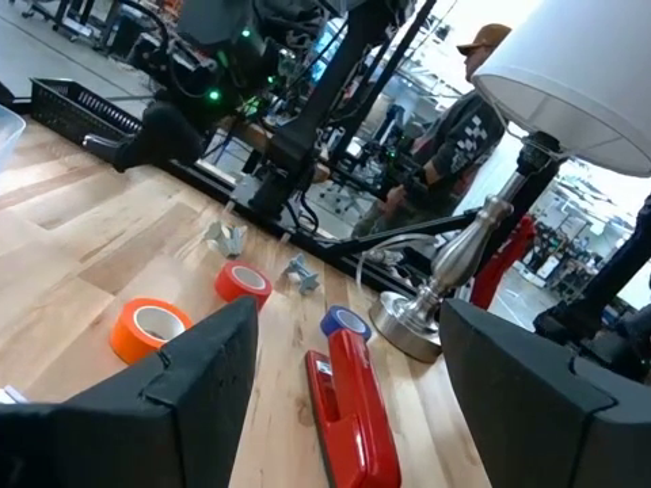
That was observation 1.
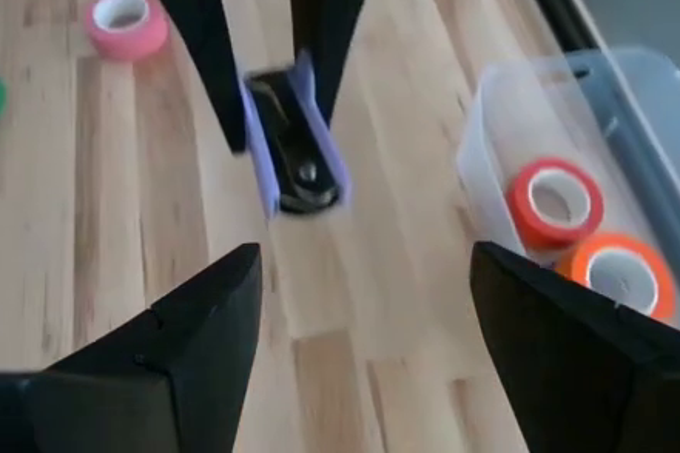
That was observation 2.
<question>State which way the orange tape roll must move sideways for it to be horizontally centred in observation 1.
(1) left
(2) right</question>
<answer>2</answer>
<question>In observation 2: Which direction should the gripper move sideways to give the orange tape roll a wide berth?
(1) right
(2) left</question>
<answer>2</answer>
